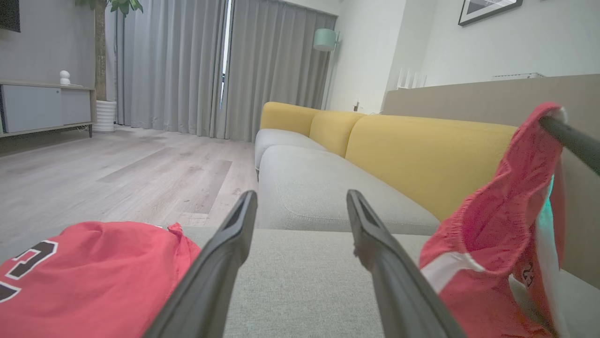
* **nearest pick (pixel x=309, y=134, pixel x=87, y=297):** pixel x=87, y=297
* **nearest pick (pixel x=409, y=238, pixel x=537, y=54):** pixel x=409, y=238
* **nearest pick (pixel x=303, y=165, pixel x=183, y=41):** pixel x=303, y=165
